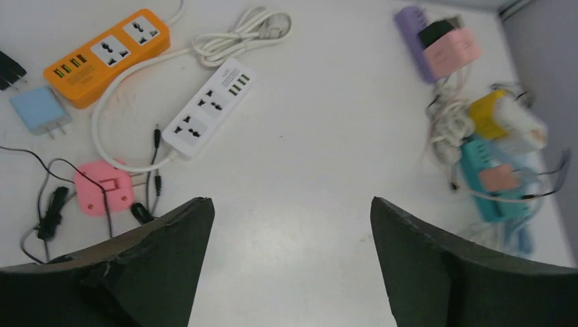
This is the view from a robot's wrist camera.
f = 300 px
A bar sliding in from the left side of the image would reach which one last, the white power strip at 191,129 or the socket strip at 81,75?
the white power strip
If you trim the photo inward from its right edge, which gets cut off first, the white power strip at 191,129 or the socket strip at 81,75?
the white power strip
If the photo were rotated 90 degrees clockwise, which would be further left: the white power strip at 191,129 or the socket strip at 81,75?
the white power strip
